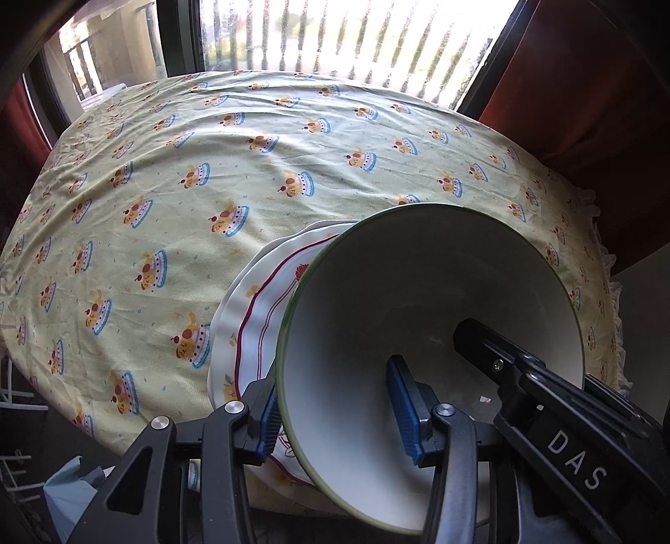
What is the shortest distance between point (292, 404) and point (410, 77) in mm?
2185

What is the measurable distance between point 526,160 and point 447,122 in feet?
0.605

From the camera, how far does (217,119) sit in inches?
10.29

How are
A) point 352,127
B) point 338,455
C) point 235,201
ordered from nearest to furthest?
point 338,455
point 235,201
point 352,127

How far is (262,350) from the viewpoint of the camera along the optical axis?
0.141 meters

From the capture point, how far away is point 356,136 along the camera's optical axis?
0.281 metres

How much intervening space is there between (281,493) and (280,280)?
0.133 meters

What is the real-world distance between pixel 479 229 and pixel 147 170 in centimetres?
33.4

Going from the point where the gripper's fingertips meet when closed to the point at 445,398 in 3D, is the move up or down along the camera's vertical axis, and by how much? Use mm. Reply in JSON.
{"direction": "down", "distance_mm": 21}

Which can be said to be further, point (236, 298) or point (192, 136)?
point (192, 136)

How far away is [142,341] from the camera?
16.8cm

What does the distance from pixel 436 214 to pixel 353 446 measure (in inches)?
3.95

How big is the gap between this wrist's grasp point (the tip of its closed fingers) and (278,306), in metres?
0.048

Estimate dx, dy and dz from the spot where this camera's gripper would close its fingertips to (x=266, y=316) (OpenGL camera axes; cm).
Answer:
(-4.1, 2.1, -1.6)

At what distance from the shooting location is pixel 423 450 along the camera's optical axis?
63 mm

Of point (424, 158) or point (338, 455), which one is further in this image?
point (424, 158)

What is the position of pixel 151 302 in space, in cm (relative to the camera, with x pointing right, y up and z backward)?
(-15.9, -0.9, -18.0)

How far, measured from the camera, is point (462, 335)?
0.115m

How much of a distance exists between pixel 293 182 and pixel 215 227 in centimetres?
8.8

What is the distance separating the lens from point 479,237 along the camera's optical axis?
0.325ft

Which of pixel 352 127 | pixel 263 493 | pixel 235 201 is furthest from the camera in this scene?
pixel 352 127

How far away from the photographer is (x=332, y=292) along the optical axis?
0.314ft

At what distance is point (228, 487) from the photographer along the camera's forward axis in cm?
4.3

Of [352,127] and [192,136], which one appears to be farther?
[352,127]

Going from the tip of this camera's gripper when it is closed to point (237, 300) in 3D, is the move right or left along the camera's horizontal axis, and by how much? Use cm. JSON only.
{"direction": "left", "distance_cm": 6.2}

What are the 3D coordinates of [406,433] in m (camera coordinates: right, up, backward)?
(0.024, -0.048, -0.077)

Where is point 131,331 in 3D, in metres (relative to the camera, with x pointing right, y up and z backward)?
(-0.177, -0.034, -0.168)
